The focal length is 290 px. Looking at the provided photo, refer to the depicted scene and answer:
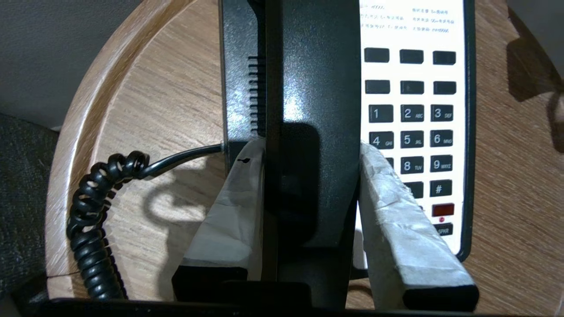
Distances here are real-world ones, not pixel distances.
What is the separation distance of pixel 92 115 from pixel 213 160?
0.262ft

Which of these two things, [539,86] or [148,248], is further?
[539,86]

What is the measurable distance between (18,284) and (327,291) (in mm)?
424

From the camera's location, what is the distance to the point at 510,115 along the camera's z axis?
0.25 metres

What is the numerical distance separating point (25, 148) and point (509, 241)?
0.68 metres

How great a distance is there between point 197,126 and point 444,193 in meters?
0.17

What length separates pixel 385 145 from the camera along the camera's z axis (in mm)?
174

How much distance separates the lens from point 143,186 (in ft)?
0.60

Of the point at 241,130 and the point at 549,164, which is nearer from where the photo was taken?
the point at 241,130

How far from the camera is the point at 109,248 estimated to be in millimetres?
176

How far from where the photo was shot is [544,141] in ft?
0.83

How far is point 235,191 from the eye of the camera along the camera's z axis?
80mm

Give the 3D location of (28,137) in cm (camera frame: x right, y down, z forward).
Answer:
(-45.5, -4.5, 50.3)

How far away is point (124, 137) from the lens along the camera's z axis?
0.18m

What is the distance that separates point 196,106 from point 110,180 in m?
0.07

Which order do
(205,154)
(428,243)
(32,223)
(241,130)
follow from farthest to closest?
(32,223), (205,154), (241,130), (428,243)

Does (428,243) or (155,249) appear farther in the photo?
(155,249)

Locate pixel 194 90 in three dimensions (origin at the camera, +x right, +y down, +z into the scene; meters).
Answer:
(-0.061, -0.049, 0.195)

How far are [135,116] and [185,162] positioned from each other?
0.04 m

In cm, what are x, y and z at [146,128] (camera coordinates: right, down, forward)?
(-9.1, -2.2, 18.7)

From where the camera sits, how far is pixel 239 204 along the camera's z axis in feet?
0.24

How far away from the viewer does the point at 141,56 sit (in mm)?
190

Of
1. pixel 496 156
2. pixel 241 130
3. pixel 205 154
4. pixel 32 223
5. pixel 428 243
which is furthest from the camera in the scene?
pixel 32 223
